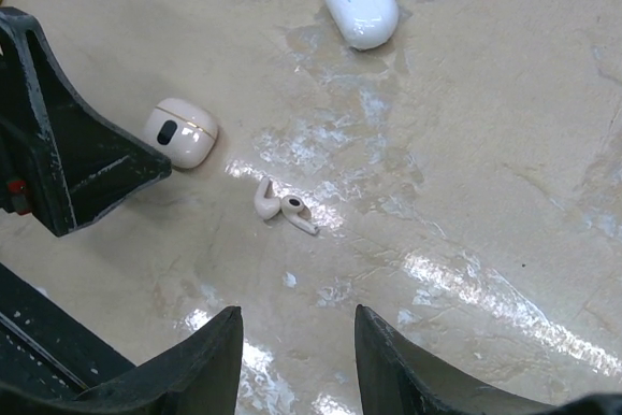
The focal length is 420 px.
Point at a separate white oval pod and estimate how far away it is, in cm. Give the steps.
Pixel: (367, 22)
Edge pixels: (337, 25), (396, 25)
Span in the image = 396 - 337 = 59 px
Real span ~ 4.0 cm
Distance = focal length * real span / span in the image = 420 * 4.0 / 59 = 28.5 cm
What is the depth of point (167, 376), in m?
0.084
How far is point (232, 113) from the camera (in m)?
0.314
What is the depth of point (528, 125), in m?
0.260
